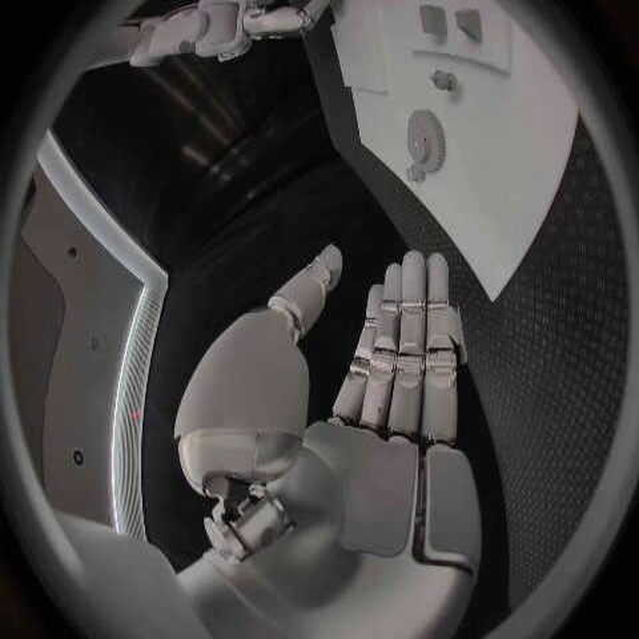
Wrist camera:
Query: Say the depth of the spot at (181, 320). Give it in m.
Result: 1.153
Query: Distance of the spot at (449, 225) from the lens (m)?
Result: 0.181
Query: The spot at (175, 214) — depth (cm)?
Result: 108.0
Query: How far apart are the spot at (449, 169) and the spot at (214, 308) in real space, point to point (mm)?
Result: 1208
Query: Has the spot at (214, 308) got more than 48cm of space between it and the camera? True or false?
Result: true
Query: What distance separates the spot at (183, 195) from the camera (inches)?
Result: 39.4
